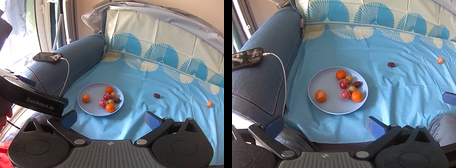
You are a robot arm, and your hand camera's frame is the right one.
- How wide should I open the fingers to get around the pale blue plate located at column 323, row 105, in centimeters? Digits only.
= 20.2
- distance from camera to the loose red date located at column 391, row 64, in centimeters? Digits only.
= 49.4
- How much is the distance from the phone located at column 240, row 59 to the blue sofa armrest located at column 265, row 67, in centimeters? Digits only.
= 9.1
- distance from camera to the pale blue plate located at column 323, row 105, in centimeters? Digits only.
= 39.6
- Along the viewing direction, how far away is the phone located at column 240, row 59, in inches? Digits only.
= 12.5
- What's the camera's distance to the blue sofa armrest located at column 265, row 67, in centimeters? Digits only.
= 33.9
